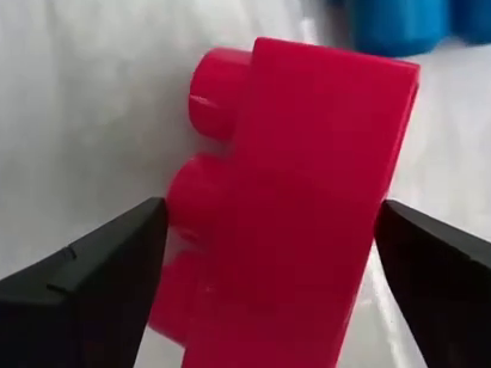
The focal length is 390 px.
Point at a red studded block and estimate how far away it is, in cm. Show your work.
Position in the image: (286, 192)
Opposite edges: (169, 188), (373, 232)
Size in the image = √((373 − 169)² + (232 − 188)²) = 209 px
True size ≈ 5.5 cm
Distance from the camera = focal length × true size ÷ size in the image = 390 × 5.5 ÷ 209 = 10.3 cm
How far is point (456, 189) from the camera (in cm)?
14.5
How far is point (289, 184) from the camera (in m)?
0.097
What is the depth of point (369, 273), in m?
0.147
